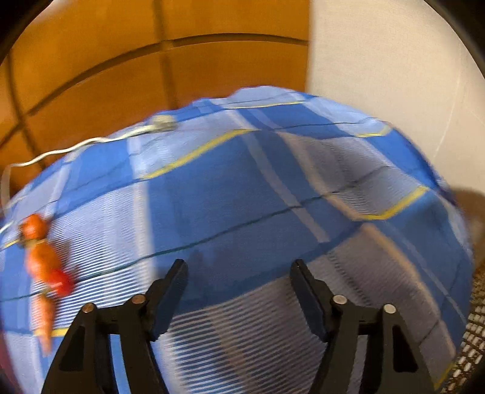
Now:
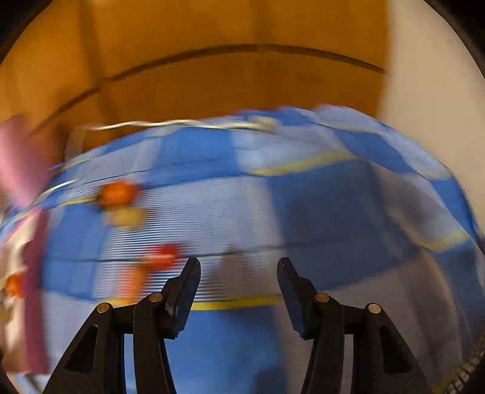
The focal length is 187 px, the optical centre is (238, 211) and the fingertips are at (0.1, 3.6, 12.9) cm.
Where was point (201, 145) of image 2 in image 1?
[102, 161]
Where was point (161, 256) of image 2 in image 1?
[57, 284]
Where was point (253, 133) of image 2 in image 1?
[150, 135]
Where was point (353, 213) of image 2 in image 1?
[254, 198]
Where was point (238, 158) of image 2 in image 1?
[131, 166]
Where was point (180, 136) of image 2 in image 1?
[87, 156]
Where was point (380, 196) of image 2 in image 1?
[299, 171]
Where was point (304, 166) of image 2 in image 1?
[191, 156]
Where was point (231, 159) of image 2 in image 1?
[125, 168]
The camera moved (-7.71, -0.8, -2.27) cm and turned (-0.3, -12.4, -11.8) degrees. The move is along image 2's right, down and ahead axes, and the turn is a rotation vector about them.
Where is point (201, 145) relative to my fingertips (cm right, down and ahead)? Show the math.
In image 1: (102, 161)
Lens distortion: too large to triangulate
Estimated depth ≈ 27.9 cm
Right of the camera ≈ -5.8 cm
Down from the camera ≈ -10.5 cm
Offset = (right, down, depth) − fingertips = (-5.8, -10.5, 27.9) − (0.1, 3.6, 12.9) = (-5.9, -14.1, 15.0) cm
Would closing now pinch that exact spot? no
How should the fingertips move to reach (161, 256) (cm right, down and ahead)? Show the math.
In image 1: (57, 284)
Lens distortion: too large to triangulate
Estimated depth ≈ 14.6 cm
Right of the camera ≈ -6.5 cm
Down from the camera ≈ 3.8 cm
Offset = (right, down, depth) − fingertips = (-6.5, 3.8, 14.6) − (0.1, 3.6, 12.9) = (-6.6, 0.2, 1.7) cm
Would closing now pinch that exact spot? no
